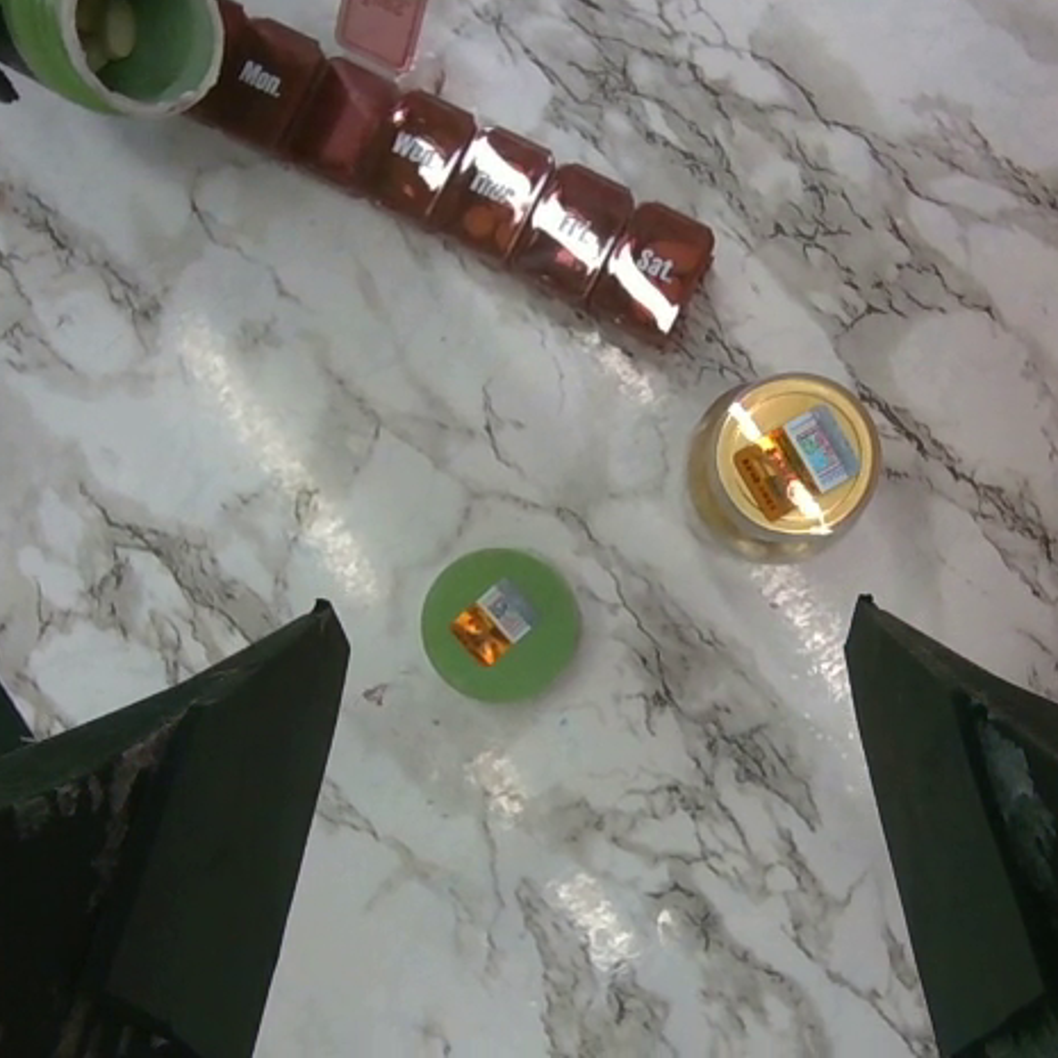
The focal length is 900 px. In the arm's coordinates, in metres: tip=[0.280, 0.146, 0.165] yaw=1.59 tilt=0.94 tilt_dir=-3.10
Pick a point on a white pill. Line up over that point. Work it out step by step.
White pill: pixel (119, 28)
Where the gripper would land: (623, 608)
Gap right in the image ≈ -0.132 m
Gap up in the image ≈ 0.157 m
Image right, in the arm's axes = (cos(yaw), sin(yaw)) = (cos(1.59), sin(1.59)) = (-0.019, 1.000)
Image up, in the arm's axes = (-sin(yaw), cos(yaw)) = (-1.000, -0.019)
Move = gap right × image right + gap up × image up = -0.132 × (-0.019, 1.000) + 0.157 × (-1.000, -0.019) = (-0.154, -0.135) m
Target = tip + move = (0.280, 0.146) + (-0.154, -0.135) = (0.126, 0.011) m
Length of the move = √((-0.154)² + (-0.135)²) = 0.205 m
Already lined up (within 0.02 m)? 0.205 ≥ 0.02, so no
